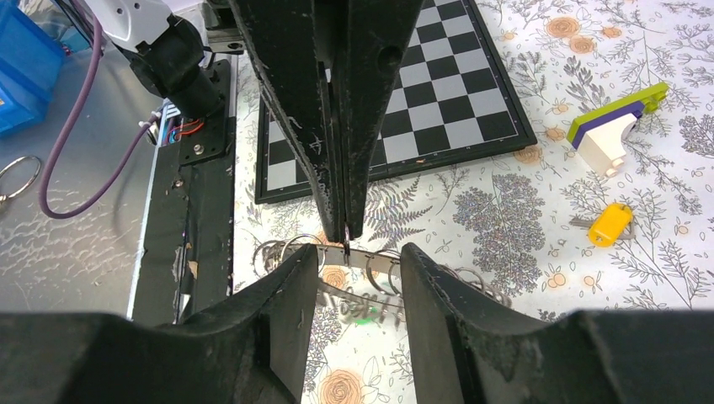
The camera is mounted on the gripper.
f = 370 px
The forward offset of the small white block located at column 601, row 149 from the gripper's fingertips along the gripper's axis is 7.1 in.
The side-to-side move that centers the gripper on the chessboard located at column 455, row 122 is 4.2 in to the right.
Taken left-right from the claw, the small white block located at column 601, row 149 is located 9.1 in to the right.
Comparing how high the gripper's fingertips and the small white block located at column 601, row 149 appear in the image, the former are lower.
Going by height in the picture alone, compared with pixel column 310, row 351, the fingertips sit higher.
